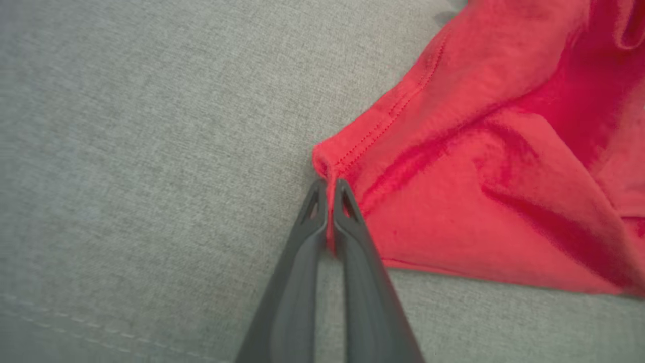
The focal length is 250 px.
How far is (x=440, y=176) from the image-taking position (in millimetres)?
126

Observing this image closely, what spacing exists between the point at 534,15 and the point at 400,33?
0.262ft

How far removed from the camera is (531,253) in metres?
0.12

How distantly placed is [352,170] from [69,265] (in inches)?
4.74

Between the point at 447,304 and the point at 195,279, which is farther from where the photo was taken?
the point at 447,304

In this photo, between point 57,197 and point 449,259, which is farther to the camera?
point 449,259

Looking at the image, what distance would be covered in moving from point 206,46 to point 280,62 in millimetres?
40

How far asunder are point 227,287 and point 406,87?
0.14 metres

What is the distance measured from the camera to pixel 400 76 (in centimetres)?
15.8

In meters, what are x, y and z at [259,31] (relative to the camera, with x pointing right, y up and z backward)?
(-0.037, 0.083, -0.141)

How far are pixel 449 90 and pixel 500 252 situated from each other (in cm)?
8.8

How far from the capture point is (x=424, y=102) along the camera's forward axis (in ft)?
0.45

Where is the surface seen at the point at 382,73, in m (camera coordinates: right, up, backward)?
(0.038, 0.063, -0.155)

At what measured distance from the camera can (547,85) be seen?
138 millimetres

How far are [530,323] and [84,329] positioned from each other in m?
0.20

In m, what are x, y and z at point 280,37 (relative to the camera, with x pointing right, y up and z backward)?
(-0.025, 0.081, -0.144)

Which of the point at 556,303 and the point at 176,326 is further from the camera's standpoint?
the point at 556,303

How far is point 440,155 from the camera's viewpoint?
0.422ft

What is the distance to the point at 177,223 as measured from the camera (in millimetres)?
99

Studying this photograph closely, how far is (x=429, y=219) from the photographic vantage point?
0.12 metres

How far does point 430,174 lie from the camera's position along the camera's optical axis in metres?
0.13
